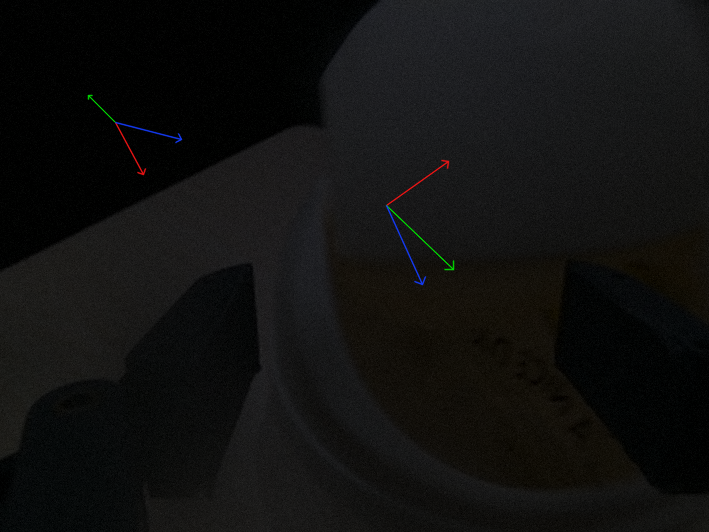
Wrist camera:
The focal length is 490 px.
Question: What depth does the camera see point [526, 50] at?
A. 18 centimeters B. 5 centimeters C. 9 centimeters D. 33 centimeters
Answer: C

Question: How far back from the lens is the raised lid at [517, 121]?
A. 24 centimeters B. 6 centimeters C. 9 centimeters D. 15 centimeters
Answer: C

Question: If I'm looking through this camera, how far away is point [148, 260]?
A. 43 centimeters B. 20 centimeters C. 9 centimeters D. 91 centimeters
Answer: A

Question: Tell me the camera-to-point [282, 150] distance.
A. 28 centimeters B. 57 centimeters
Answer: B

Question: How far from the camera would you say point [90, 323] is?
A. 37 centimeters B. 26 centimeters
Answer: A

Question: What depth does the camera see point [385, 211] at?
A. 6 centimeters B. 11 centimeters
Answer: B

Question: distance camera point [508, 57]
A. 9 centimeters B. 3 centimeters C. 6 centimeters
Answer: A

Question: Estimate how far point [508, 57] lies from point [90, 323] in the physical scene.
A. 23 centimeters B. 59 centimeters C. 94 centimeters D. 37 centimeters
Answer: D

